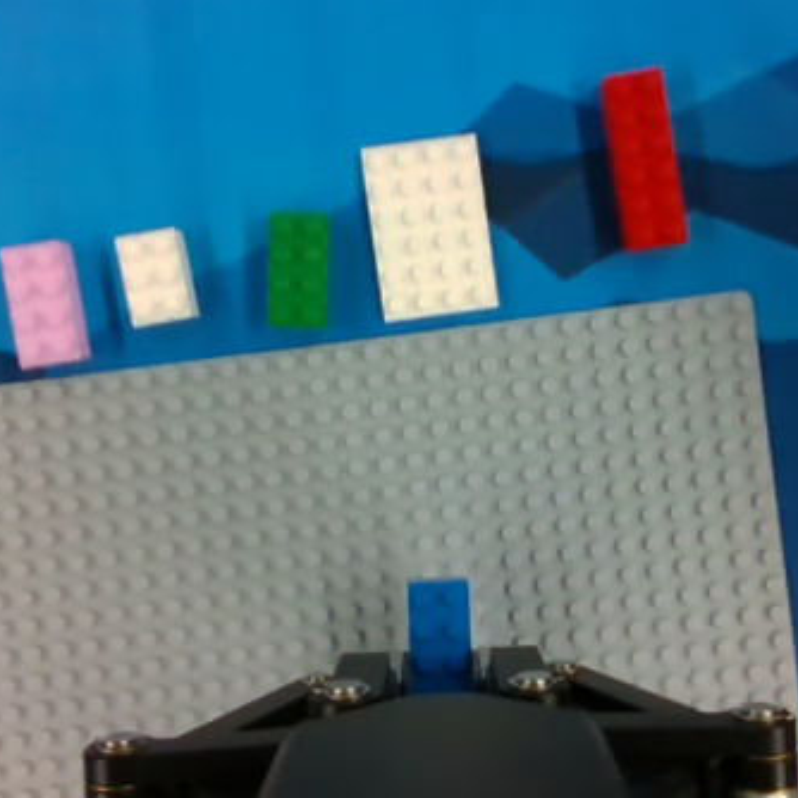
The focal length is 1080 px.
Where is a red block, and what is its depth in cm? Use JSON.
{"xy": [636, 106], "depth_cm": 25.5}
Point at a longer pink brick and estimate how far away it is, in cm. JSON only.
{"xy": [41, 283], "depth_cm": 25.7}
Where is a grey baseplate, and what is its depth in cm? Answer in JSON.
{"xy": [56, 500], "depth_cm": 26.3}
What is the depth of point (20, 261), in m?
0.26
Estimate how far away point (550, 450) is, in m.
0.26
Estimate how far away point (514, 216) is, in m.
0.27
